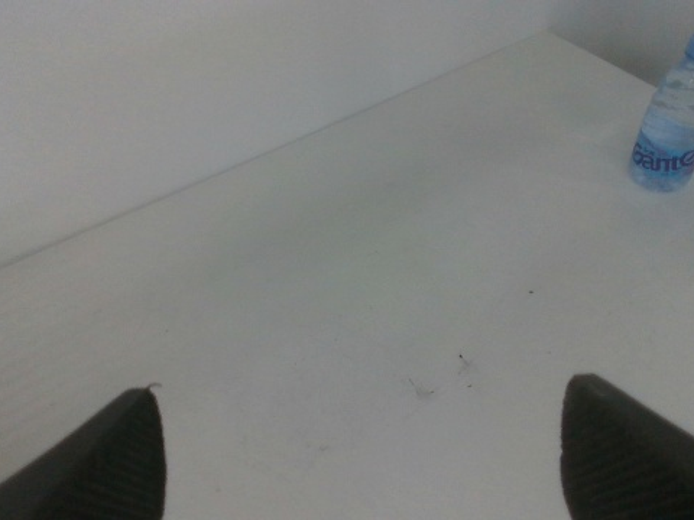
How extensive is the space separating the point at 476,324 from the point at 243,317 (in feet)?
0.70

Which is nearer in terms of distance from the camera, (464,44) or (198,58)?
(198,58)

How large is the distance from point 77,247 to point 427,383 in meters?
0.40

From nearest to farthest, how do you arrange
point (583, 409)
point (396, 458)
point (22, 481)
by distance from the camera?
1. point (22, 481)
2. point (583, 409)
3. point (396, 458)

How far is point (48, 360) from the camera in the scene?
599mm

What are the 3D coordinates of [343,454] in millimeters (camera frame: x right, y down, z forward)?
(-3, 153, 512)

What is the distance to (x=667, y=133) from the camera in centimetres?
64.0

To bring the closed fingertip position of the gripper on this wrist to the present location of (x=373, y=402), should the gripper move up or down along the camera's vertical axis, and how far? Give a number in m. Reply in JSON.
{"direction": "down", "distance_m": 0.089}

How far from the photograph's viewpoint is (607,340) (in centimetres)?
55.9

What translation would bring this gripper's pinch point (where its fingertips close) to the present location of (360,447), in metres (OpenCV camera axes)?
(0.007, 0.118, 0.396)

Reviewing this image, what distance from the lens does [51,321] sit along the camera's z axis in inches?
24.80

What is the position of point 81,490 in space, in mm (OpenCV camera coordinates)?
(-34, 30, 85)

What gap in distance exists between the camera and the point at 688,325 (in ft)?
1.84

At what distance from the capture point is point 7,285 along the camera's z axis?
0.67 meters

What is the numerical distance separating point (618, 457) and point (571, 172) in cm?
65.0

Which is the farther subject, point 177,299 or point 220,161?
point 220,161

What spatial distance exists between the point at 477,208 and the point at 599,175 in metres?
0.14

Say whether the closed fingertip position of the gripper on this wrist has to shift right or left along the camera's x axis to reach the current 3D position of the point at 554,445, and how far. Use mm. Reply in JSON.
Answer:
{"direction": "right", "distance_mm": 154}

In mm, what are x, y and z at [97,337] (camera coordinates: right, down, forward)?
(-232, 72, 613)

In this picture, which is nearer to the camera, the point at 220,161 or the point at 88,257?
the point at 88,257

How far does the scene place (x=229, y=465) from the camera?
515 mm

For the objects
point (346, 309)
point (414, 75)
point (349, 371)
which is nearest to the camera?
point (349, 371)

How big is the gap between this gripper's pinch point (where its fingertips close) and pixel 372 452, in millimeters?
410

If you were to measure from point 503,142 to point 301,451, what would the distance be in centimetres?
42.5

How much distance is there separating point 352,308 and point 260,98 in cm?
26.8

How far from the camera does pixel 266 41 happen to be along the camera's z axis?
0.68 m

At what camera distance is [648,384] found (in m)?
0.53
